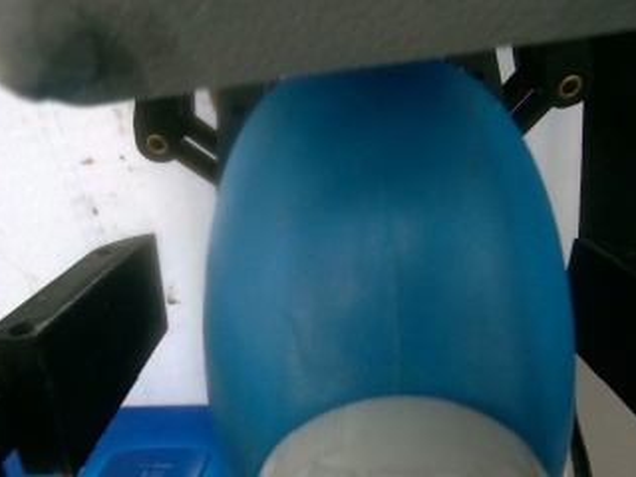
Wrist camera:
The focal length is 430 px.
Question: As seen in the photo, which lies farther from the camera: the point at 104,396 or the point at 2,177?
Answer: point at 2,177

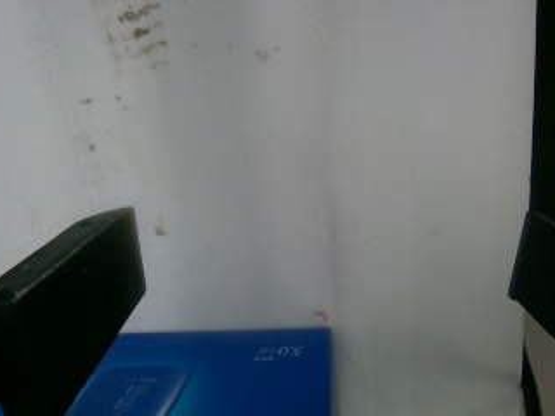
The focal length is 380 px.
Question: As seen in the photo, which lies farther from the camera: the point at 261,44 or the point at 82,181?
Answer: point at 82,181

